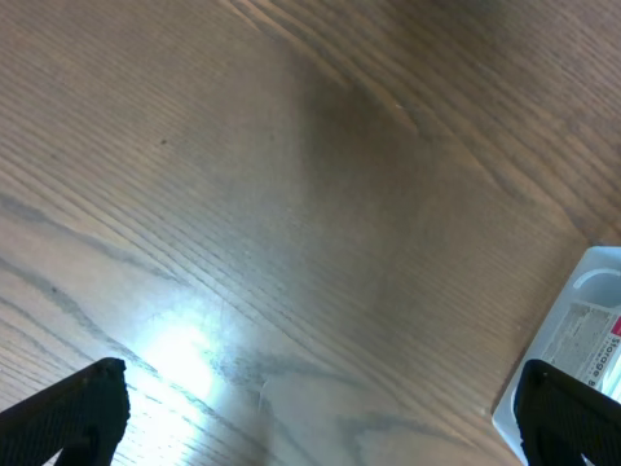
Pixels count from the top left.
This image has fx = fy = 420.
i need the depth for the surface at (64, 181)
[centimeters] 29.4 centimeters from the camera.
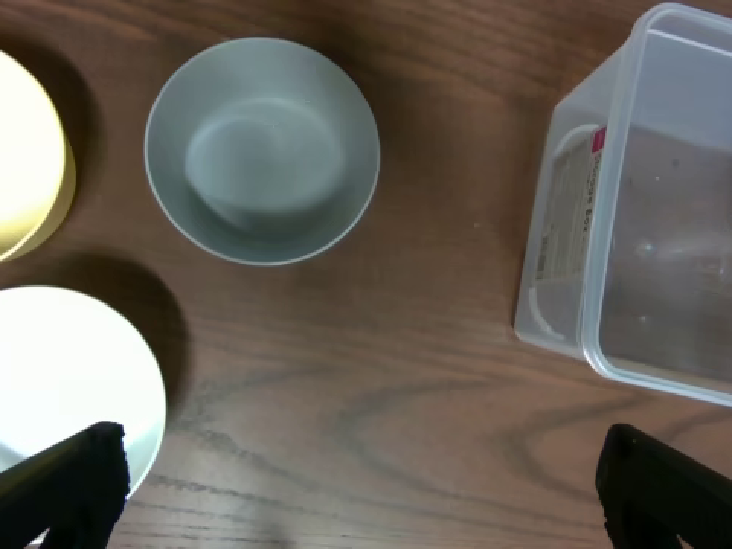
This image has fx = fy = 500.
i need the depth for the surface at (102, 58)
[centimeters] 28.6 centimeters from the camera.
